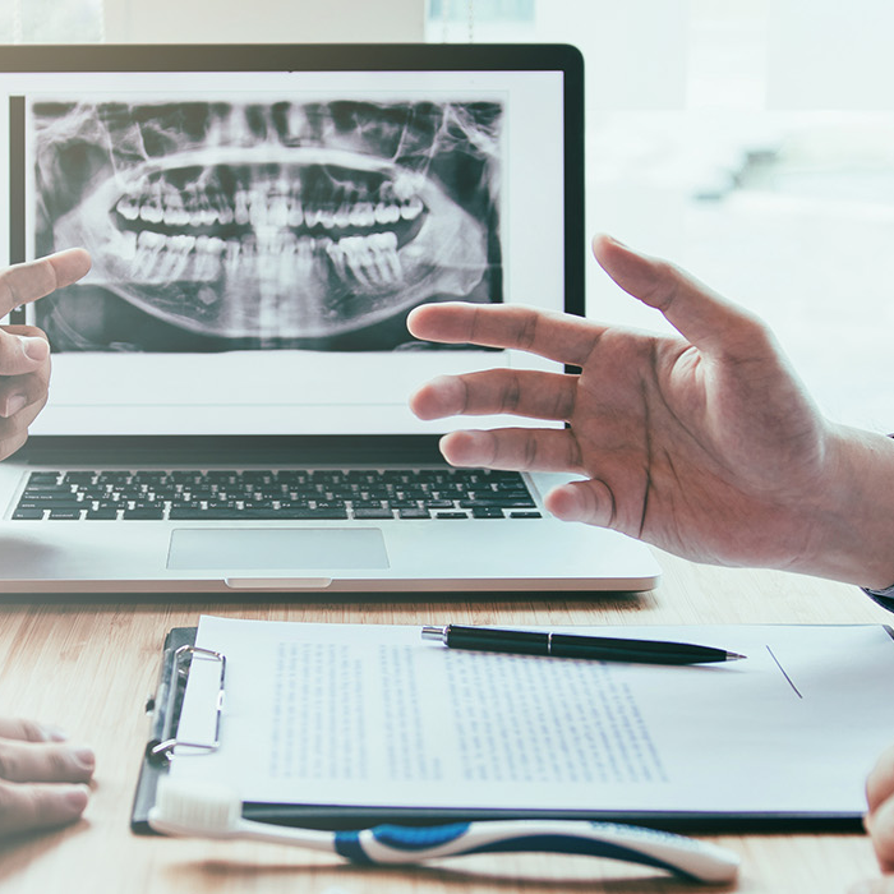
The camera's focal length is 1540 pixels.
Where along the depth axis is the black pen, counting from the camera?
Approximately 25.7 inches
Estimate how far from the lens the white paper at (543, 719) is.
Approximately 23.2 inches
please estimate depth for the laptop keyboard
Approximately 33.9 inches
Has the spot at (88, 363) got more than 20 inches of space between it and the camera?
Yes
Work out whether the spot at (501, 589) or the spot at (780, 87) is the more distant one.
The spot at (780, 87)
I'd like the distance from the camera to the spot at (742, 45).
Approximately 43.9 inches
